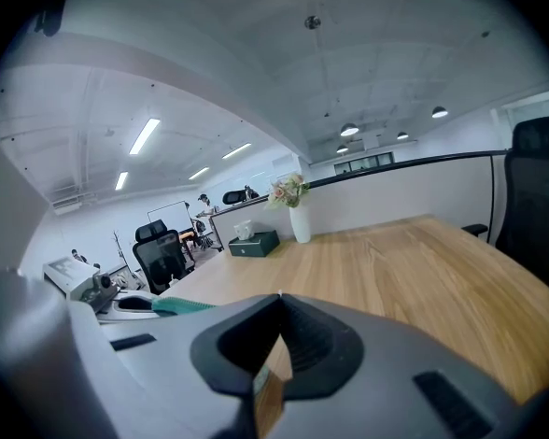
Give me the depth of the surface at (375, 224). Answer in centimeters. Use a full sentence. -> The surface at (375, 224) lies at roughly 56.6 centimeters from the camera.
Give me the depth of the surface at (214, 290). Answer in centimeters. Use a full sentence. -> The surface at (214, 290) lies at roughly 45.6 centimeters from the camera.
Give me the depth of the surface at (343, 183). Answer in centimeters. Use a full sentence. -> The surface at (343, 183) lies at roughly 58.2 centimeters from the camera.
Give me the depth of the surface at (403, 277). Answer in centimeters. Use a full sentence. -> The surface at (403, 277) lies at roughly 23.9 centimeters from the camera.
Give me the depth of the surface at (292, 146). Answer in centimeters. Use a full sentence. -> The surface at (292, 146) lies at roughly 353.3 centimeters from the camera.
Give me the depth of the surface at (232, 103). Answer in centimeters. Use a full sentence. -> The surface at (232, 103) lies at roughly 131.2 centimeters from the camera.
